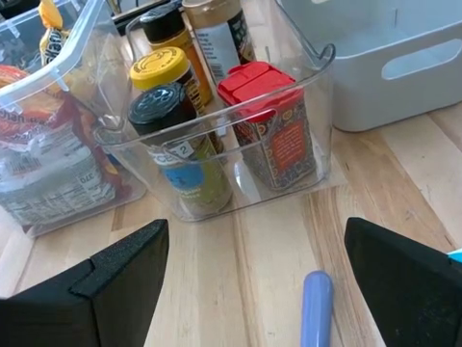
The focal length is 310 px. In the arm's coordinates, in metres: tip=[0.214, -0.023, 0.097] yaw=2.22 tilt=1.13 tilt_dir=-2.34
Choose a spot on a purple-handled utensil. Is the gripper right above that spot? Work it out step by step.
Purple-handled utensil: pixel (317, 306)
Spot straight below the gripper: (301, 328)
Offset right in the picture ≈ 0.012 m
Offset up in the picture ≈ 0.011 m
Picture right, in the arm's axes = (cos(yaw), sin(yaw)) = (cos(2.22), sin(2.22)) = (-0.605, 0.797)
Picture up, in the arm's axes = (-sin(yaw), cos(yaw)) = (-0.797, -0.605)
Move = offset right × picture right + offset up × picture up = 0.012 × (-0.605, 0.797) + 0.011 × (-0.797, -0.605) = (-0.016, 0.003) m
Target = tip + move = (0.214, -0.023) + (-0.016, 0.003) = (0.198, -0.020) m
Distance to move = √((-0.016)² + 0.003²) = 0.016 m
Lined up (within 0.02 m)? 0.016 < 0.02, so yes
